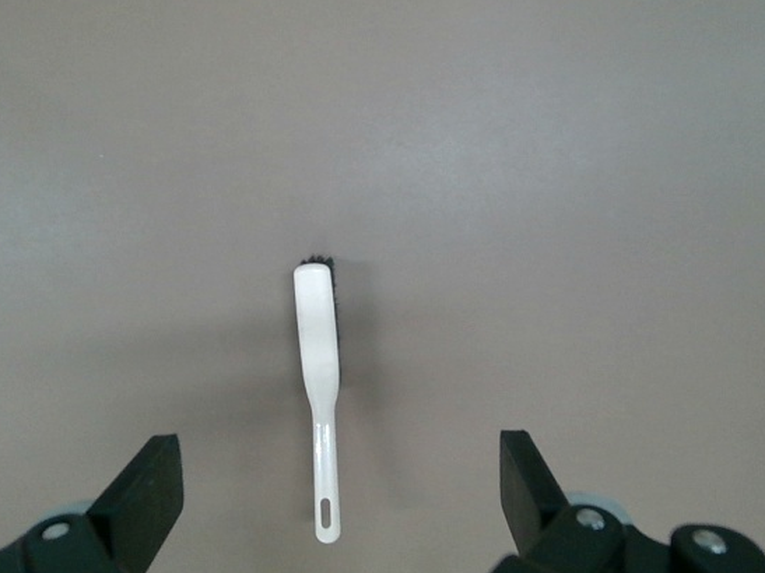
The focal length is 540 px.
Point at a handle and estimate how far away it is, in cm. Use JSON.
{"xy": [327, 527], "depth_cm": 54.1}
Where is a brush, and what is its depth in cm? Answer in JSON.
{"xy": [312, 277], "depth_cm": 55.5}
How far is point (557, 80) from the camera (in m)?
0.579
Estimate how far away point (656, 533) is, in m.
0.601
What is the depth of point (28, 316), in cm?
61.4
